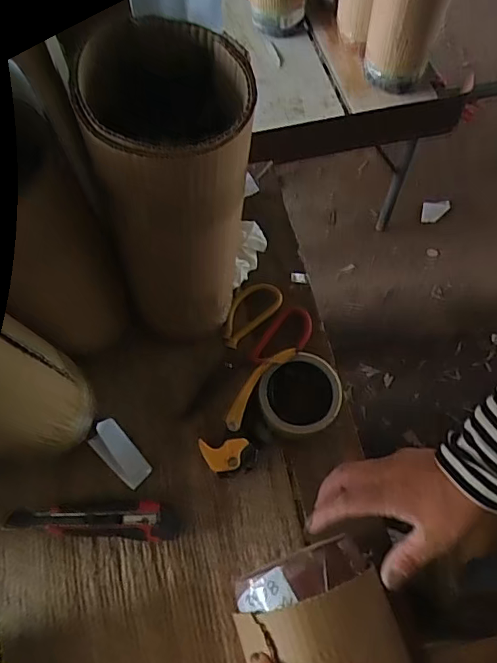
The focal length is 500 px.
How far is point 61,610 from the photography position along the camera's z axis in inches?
20.34

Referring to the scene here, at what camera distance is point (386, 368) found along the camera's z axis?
1.31 metres

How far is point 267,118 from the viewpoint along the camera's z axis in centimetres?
107.8

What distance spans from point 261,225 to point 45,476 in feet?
1.30

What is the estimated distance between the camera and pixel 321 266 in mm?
1378

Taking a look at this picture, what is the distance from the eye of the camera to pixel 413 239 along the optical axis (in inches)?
57.54

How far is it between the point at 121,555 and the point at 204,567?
0.09 meters

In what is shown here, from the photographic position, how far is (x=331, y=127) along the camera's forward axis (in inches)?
39.21

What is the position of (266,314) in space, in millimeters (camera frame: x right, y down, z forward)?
(23, -22, 644)

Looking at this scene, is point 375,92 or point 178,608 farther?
point 375,92

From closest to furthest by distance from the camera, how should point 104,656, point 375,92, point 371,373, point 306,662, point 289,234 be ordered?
point 306,662 < point 104,656 < point 289,234 < point 375,92 < point 371,373

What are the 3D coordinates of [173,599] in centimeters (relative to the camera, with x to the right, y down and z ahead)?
(-7.8, 28.0, 52.2)

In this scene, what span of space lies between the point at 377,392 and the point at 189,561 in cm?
84.9

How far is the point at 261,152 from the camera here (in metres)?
0.97

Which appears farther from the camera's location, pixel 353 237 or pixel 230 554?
pixel 353 237

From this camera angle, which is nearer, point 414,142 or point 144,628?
point 144,628

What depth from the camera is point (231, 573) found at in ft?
1.74

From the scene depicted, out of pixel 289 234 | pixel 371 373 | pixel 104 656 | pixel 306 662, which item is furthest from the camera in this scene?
pixel 371 373

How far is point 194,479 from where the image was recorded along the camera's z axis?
0.56 metres

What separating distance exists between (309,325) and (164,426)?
0.21 metres

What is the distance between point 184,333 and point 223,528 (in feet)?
0.74

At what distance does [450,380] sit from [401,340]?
6.32 inches

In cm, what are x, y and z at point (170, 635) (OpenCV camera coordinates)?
(-7.9, 31.0, 50.9)
